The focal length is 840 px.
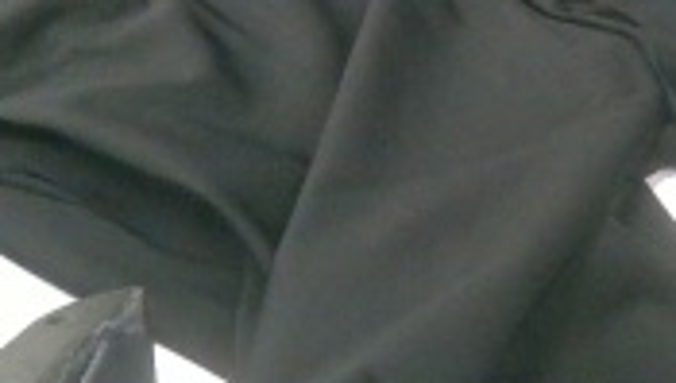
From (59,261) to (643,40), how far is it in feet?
0.561

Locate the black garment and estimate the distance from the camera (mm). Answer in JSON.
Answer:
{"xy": [465, 203], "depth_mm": 199}

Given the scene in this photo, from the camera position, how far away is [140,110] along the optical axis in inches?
8.76

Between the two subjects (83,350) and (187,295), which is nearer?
(83,350)

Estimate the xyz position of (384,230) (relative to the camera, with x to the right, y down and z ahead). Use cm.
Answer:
(1.1, 0.9, 19.5)

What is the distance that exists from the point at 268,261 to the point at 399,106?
6.2 centimetres

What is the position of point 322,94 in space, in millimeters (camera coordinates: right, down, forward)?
(-4, -26, 234)

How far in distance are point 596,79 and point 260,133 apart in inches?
3.68

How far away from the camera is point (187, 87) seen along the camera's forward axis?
22.8cm

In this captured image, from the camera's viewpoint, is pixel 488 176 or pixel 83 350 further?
pixel 488 176

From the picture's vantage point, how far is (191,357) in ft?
0.593

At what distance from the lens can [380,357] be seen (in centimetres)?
16.6

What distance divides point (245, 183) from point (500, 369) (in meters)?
0.078

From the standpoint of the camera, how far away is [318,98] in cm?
23.3

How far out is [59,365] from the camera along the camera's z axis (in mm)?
79

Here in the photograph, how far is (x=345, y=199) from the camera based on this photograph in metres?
0.200

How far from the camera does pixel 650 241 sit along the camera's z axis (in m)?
0.204

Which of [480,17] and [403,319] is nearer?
[403,319]
